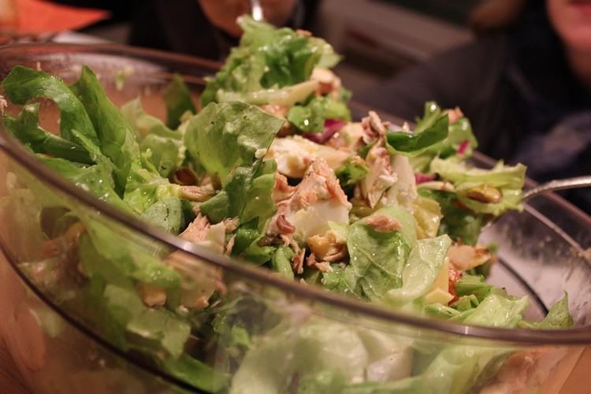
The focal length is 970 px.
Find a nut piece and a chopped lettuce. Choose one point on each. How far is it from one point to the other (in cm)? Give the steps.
Nut piece: pixel (485, 194), depth ≈ 50.3 cm
Chopped lettuce: pixel (267, 61), depth ≈ 52.7 cm
Difference across the image ≈ 13.5 cm
Depth difference = 52.7 - 50.3 = 2.4 cm
Distance = sqrt(difference across the image^2 + depth difference^2) = sqrt(13.5^2 + 2.4^2) = 13.7 cm
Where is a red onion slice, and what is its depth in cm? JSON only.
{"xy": [327, 131], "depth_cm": 50.6}
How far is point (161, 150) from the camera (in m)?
0.475
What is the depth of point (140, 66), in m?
0.563
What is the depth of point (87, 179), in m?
0.386
